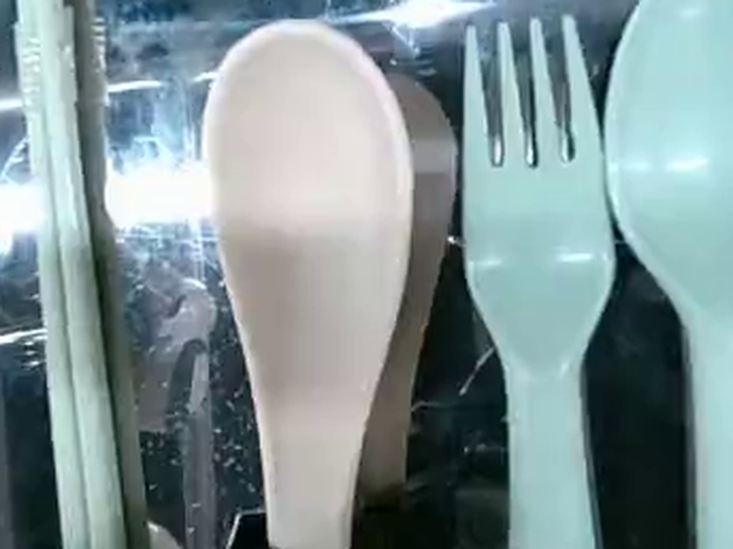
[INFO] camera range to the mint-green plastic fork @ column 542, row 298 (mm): 140
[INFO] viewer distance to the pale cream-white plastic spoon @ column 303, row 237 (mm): 133
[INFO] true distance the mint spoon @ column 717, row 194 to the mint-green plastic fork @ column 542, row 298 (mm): 32
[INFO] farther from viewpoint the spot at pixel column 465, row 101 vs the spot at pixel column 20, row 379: spot at pixel column 20, row 379
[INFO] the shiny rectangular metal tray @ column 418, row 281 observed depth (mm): 143
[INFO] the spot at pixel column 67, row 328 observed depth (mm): 171
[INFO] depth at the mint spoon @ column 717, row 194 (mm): 129
